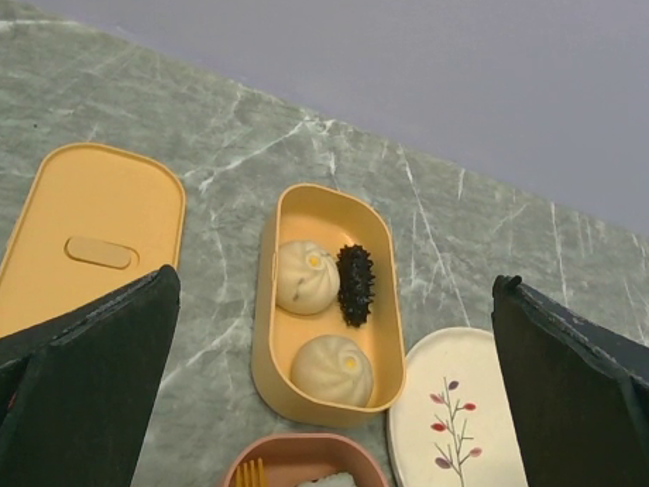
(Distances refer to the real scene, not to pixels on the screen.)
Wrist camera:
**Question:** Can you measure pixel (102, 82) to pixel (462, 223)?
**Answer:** 38.2 cm

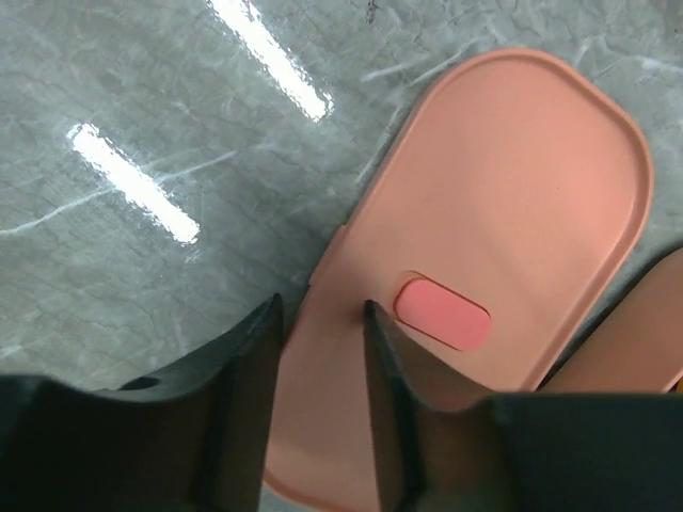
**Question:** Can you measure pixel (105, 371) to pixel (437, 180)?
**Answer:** 13.7 cm

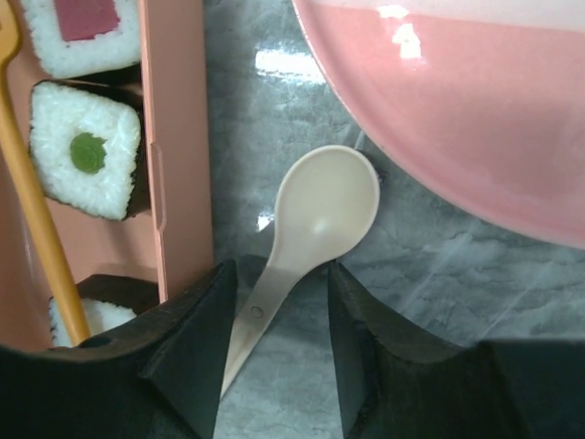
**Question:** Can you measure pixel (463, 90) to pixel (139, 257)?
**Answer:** 13.5 cm

